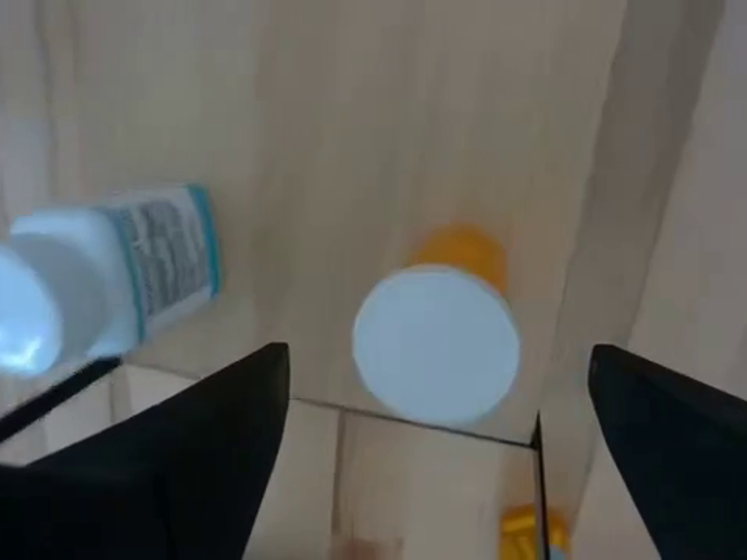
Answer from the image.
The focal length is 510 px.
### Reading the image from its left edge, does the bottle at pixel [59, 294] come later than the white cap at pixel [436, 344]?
No

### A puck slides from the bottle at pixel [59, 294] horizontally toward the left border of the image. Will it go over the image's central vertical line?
No

